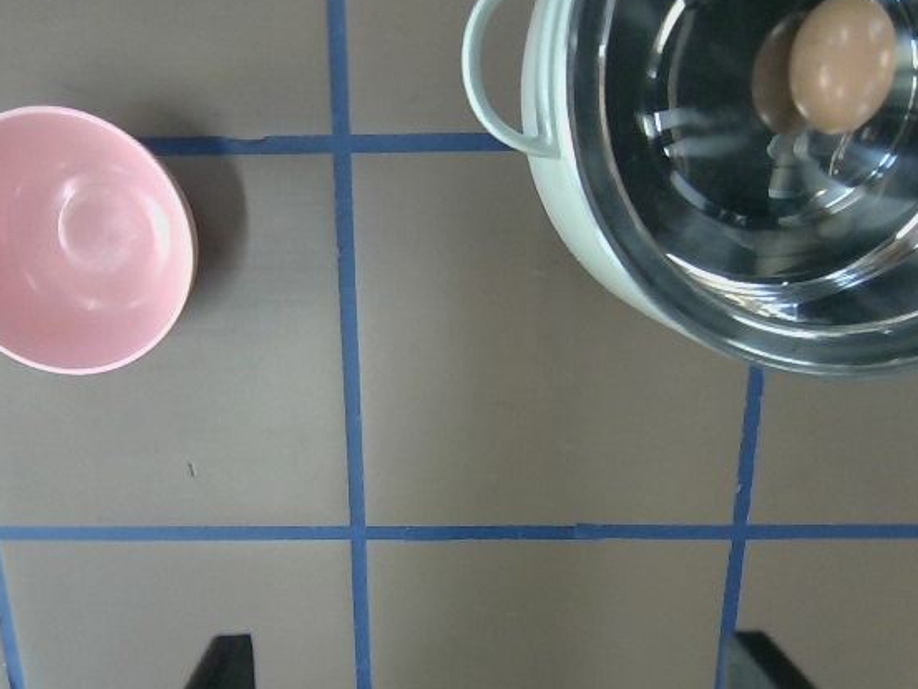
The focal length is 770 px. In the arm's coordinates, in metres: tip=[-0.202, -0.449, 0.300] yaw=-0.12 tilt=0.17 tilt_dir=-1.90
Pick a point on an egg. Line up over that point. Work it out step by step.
Egg: at (842, 58)
Where the gripper would land: (462, 338)
Gap right in the picture ≈ 0.162 m
Gap up in the picture ≈ 0.140 m
Picture right, in the arm's axes = (cos(yaw), sin(yaw)) = (cos(-0.12), sin(-0.12)) = (0.993, -0.120)
Picture up, in the arm's axes = (-sin(yaw), cos(yaw)) = (0.120, 0.993)
Move = gap right × picture right + gap up × picture up = 0.162 × (0.993, -0.120) + 0.140 × (0.120, 0.993) = (0.178, 0.120) m
Target = tip + move = (-0.202, -0.449) + (0.178, 0.120) = (-0.024, -0.329) m
Length of the move = √(0.178² + 0.120²) = 0.215 m
Already lined up (within 0.02 m)? 0.215 ≥ 0.02, so no
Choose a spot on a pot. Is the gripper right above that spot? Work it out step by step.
Pot: at (835, 291)
Where the gripper would land: (462, 338)
Gap right in the picture ≈ 0.170 m
Gap up in the picture ≈ 0.040 m
Picture right, in the arm's axes = (cos(yaw), sin(yaw)) = (cos(-0.12), sin(-0.12)) = (0.993, -0.120)
Picture up, in the arm's axes = (-sin(yaw), cos(yaw)) = (0.120, 0.993)
Move = gap right × picture right + gap up × picture up = 0.170 × (0.993, -0.120) + 0.040 × (0.120, 0.993) = (0.174, 0.019) m
Target = tip + move = (-0.202, -0.449) + (0.174, 0.019) = (-0.028, -0.430) m
Length of the move = √(0.174² + 0.019²) = 0.175 m
Lined up (within 0.02 m)? 0.175 ≥ 0.02, so no
